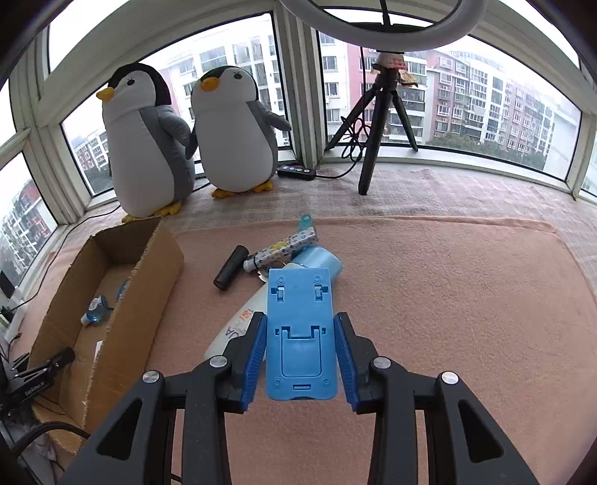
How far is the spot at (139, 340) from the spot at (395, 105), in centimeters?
46cm
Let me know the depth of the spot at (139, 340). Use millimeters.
164mm
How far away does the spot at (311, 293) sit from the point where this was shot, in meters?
0.12m
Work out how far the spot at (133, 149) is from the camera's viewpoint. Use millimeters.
272mm
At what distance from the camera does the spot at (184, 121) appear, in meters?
0.30m
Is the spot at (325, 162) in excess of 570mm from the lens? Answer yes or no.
no
